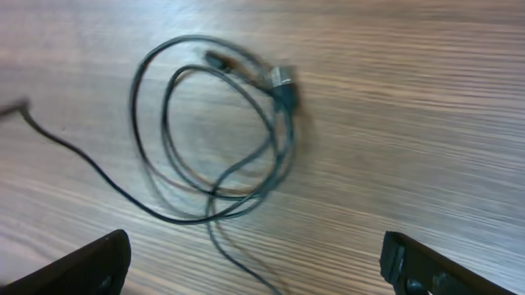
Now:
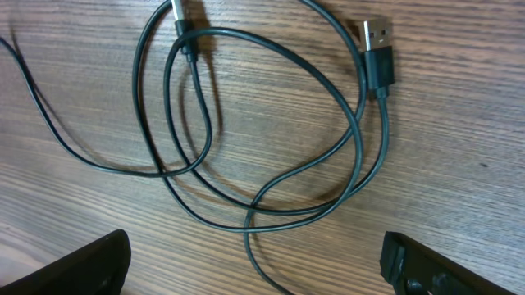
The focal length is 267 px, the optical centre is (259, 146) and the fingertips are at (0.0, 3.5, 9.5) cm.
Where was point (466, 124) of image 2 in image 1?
[342, 129]
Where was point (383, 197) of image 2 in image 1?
[299, 183]
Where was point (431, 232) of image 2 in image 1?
[335, 209]
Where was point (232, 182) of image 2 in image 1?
[197, 175]
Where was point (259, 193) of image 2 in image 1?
[216, 183]
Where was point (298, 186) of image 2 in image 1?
[242, 176]
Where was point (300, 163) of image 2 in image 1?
[241, 159]
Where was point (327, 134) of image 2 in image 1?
[257, 138]
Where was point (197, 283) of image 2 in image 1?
[172, 265]
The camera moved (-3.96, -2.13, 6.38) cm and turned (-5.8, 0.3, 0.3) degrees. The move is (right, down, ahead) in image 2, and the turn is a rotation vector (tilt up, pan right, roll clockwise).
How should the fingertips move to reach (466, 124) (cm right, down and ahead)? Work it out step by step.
Match in image 1: (342, 129)
Lens distortion: small
Corrected for the turn = (342, 129) rotated by (5.8, -0.3, -0.3) degrees = (341, 101)
Shift in x = 341 − 466 = -125 px
Pixels from centre = 341 − 259 = 82 px
Depth = (focal length × move right − pixels from centre × move ahead) ÷ shift = (267 × (-3.96) − 82 × 6.38) ÷ (-125) = (-1057.32 − 523.16) ÷ (-125) = -1580.48 ÷ (-125) = 12.6 cm
Right of the camera = (x − centre x) × depth ÷ focal length = (466 − 259) × 12.6 ÷ 267 = 9.8 cm
Down from the camera = (y − centre y) × depth ÷ focal length = (124 − 146) × 12.6 ÷ 267 = -1.0 cm
From the fingertips = (right, down, depth) − fingertips = (9.8, -1.0, 12.6) − (0.0, 3.5, 9.5) = (9.8, -4.5, 3.1) cm
Would closing now pinch that exact spot? no
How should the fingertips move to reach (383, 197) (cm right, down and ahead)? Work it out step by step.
Match in image 1: (299, 183)
Lens distortion: small
Corrected for the turn = (299, 183) rotated by (5.8, -0.3, -0.3) degrees = (297, 156)
Shift in x = 297 − 383 = -86 px
Pixels from centre = 297 − 259 = 38 px
Depth = (focal length × move right − pixels from centre × move ahead) ÷ shift = (267 × (-3.96) − 38 × 6.38) ÷ (-86) = (-1057.32 − 242.44) ÷ (-86) = -1299.76 ÷ (-86) = 15.1 cm
Right of the camera = (x − centre x) × depth ÷ focal length = (383 − 259) × 15.1 ÷ 267 = 7.0 cm
Down from the camera = (y − centre y) × depth ÷ focal length = (197 − 146) × 15.1 ÷ 267 = 2.9 cm
From the fingertips = (right, down, depth) − fingertips = (7.0, 2.9, 15.1) − (0.0, 3.5, 9.5) = (7.0, -0.6, 5.6) cm
Would closing now pinch that exact spot? no
